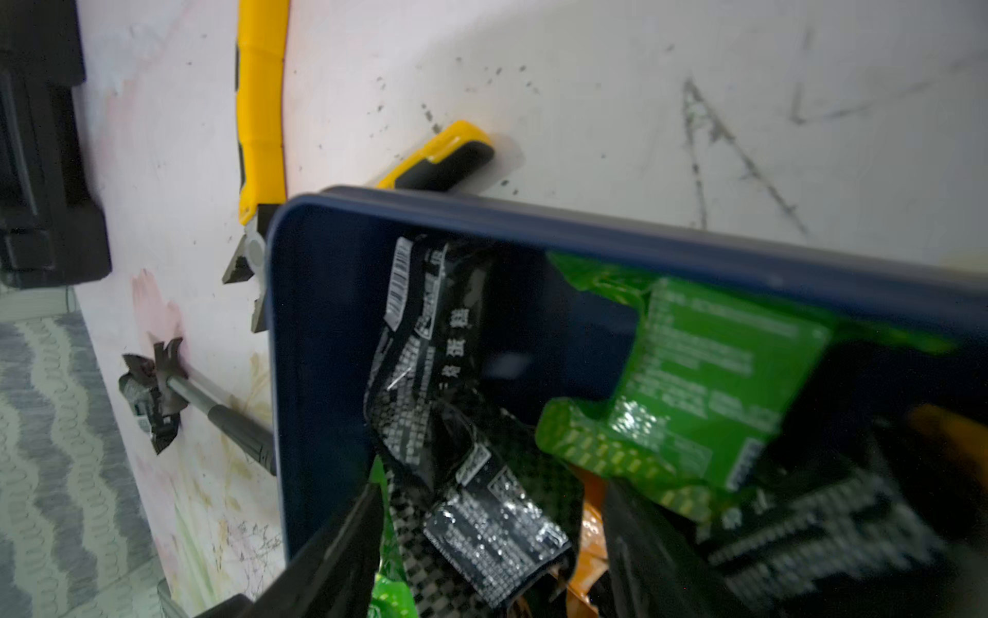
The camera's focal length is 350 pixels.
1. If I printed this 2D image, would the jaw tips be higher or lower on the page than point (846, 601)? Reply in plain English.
The jaw tips are higher in the 2D image.
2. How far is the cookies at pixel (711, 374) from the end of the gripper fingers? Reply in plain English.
The fingertips are 6.3 cm from the cookies at pixel (711, 374).
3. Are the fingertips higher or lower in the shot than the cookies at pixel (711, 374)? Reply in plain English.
In the shot, the fingertips appear lower than the cookies at pixel (711, 374).
